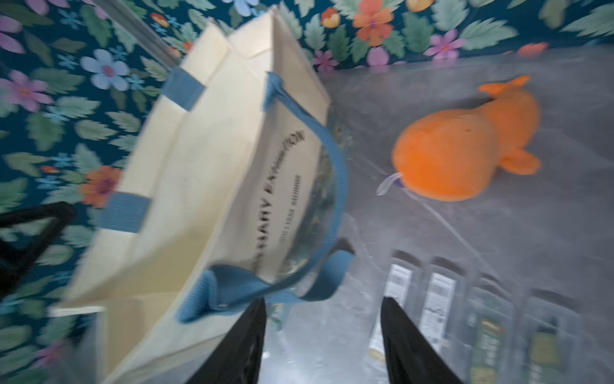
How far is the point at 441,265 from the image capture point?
11.37 inches

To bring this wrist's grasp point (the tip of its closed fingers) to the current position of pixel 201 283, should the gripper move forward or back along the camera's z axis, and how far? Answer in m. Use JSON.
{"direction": "forward", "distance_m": 0.052}

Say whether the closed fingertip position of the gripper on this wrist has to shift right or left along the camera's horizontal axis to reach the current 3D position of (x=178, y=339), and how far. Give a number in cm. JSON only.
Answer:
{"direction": "left", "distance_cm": 10.1}

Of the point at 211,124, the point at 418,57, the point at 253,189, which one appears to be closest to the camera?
the point at 253,189

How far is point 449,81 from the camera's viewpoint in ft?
1.23

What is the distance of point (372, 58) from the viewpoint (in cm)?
43.2

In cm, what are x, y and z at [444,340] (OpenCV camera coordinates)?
(15.2, 16.5, 25.0)

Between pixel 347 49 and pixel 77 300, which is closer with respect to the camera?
pixel 77 300

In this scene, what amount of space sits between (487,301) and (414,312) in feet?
0.28

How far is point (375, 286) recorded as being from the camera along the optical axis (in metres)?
0.31

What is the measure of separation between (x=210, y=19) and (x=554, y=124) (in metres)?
0.66

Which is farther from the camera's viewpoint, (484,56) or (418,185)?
(484,56)

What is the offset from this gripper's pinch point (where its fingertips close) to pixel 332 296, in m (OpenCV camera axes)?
(0.028, 0.104, 0.235)

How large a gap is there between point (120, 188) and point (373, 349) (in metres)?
0.38

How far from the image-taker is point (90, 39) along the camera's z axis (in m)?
0.50

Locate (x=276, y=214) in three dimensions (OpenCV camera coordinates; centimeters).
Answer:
(-3.8, 2.5, 21.8)

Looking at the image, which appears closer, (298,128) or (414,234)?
(298,128)

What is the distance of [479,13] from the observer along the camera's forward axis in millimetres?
314

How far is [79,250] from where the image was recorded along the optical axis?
1.767 ft

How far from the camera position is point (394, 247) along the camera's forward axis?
31.9 cm

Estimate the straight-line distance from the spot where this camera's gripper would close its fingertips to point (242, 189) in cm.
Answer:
10.5

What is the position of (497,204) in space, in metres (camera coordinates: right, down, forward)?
(0.244, 0.020, 0.286)

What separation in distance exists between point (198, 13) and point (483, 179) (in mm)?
626

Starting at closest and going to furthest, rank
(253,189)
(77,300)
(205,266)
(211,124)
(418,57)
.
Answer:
(205,266) → (253,189) → (77,300) → (211,124) → (418,57)

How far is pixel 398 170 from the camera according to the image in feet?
0.96

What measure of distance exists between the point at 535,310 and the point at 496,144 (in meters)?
0.18

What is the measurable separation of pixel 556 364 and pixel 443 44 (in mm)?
426
